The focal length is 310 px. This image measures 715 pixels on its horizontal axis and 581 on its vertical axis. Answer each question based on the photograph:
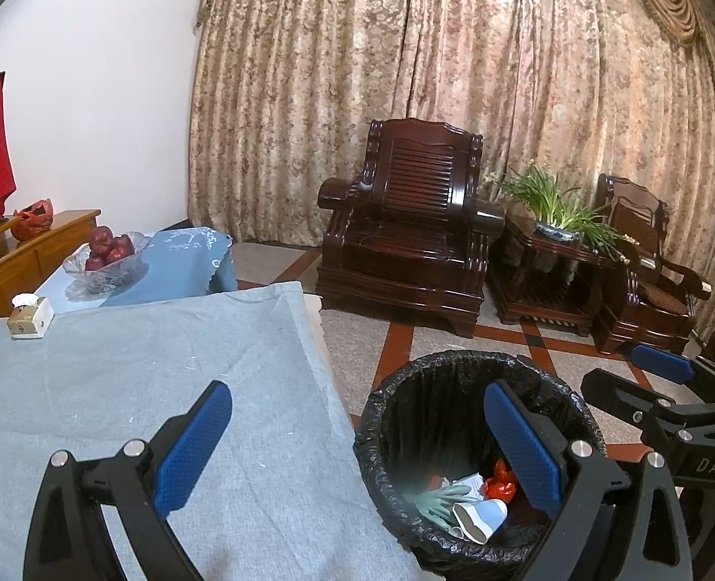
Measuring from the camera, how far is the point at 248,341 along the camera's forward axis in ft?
1.577

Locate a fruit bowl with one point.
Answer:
(106, 255)

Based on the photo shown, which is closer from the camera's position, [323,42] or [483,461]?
[483,461]

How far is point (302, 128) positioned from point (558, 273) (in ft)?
6.903

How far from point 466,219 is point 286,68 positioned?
1675 mm

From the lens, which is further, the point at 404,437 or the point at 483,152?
the point at 483,152

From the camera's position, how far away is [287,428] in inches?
13.48

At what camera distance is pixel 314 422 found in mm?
345

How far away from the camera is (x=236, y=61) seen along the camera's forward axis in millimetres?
1791

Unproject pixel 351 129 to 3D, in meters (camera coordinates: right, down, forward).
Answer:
(-0.040, -1.084, 1.892)

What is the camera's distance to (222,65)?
1.803 metres

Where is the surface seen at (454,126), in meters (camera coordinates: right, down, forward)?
(0.596, -1.017, 1.669)

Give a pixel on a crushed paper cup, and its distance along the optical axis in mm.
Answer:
(479,516), 350 mm

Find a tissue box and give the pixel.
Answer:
(30, 314)

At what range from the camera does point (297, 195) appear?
2.193 meters

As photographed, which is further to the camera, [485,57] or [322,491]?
[485,57]

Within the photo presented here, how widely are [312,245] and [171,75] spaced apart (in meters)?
1.855

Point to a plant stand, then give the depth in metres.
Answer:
(552, 251), 1.331 metres

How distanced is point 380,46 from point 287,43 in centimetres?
70.2

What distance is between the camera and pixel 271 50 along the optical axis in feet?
5.620

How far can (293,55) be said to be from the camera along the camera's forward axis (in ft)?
5.674

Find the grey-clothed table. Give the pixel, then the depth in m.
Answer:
(103, 362), 0.380 m

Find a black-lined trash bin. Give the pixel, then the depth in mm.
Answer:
[397,398], 390 mm
